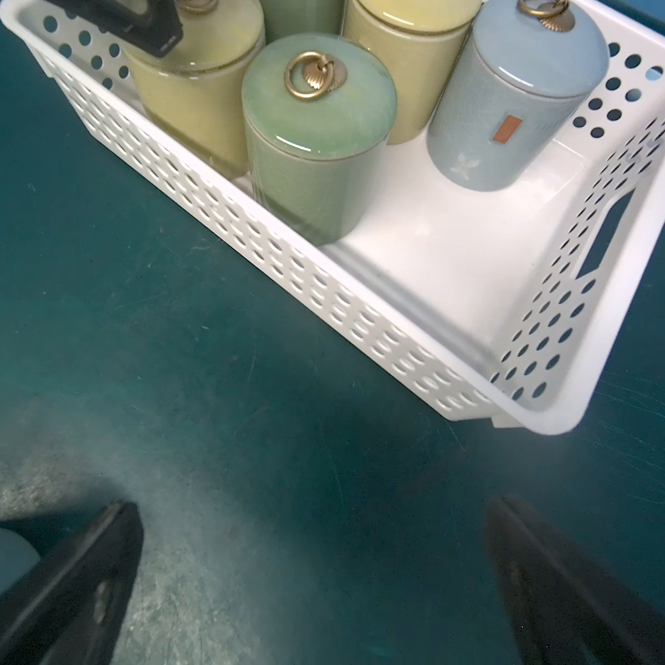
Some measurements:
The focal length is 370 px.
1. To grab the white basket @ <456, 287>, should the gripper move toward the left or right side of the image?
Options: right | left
right
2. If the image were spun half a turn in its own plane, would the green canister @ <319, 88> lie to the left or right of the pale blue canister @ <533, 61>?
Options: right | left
right
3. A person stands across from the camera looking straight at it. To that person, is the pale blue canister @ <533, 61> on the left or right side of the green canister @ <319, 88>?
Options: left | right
left
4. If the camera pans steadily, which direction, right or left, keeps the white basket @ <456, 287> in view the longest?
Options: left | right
right
